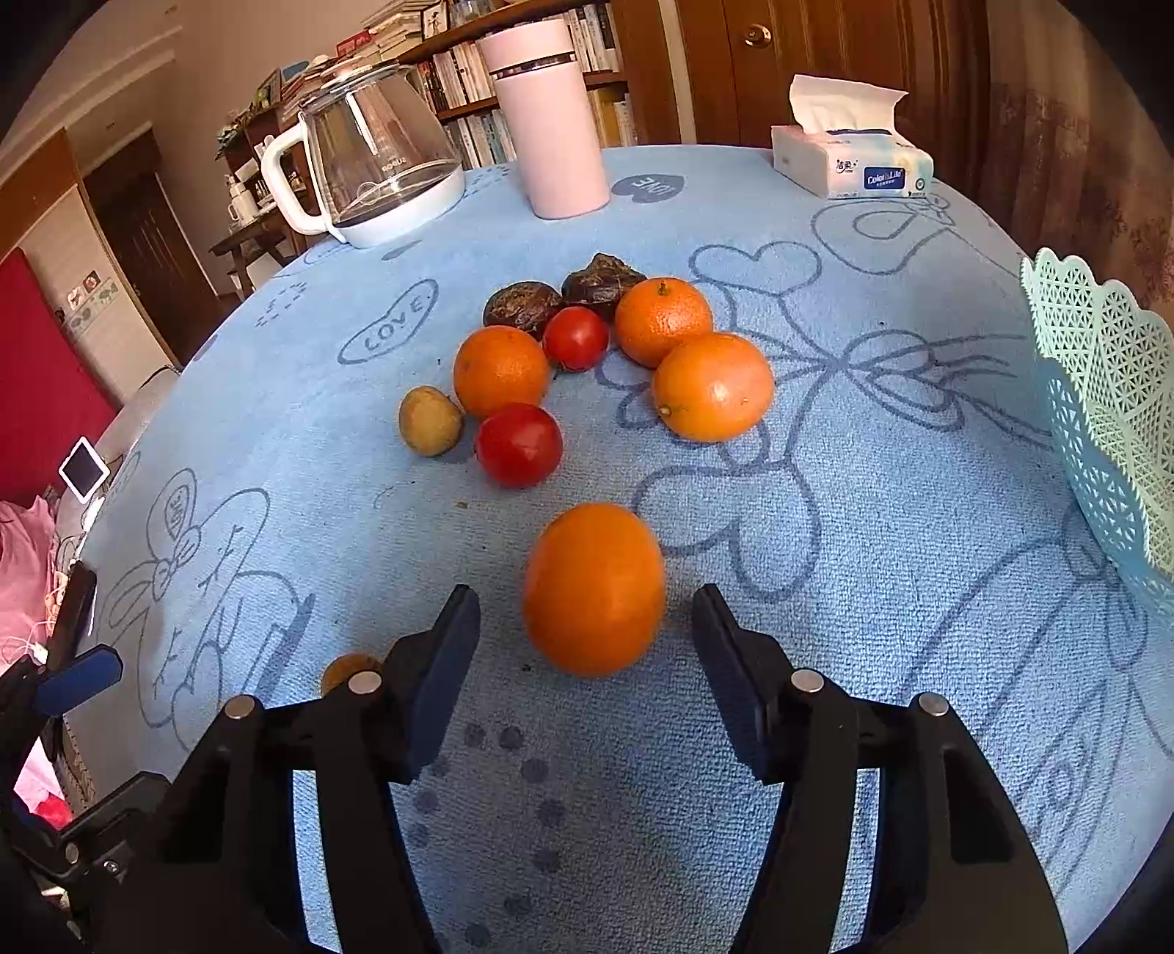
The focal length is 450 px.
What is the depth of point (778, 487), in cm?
13.7
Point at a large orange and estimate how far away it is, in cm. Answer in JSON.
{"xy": [594, 588], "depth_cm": 9.9}
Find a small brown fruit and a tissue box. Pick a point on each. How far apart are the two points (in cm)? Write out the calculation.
Small brown fruit: pixel (429, 420), depth ~ 16.3 cm
Tissue box: pixel (851, 158), depth ~ 23.2 cm
Difference in the image plane ~ 34.6 cm
Depth difference = 23.2 - 16.3 = 6.9 cm
Total distance = sqrt(difference in the image plane**2 + depth difference**2) = sqrt(34.6**2 + 6.9**2) = 35.3 cm
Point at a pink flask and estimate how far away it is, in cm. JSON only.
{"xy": [554, 118], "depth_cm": 23.7}
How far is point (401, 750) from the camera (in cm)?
6.2
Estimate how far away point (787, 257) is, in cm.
21.3
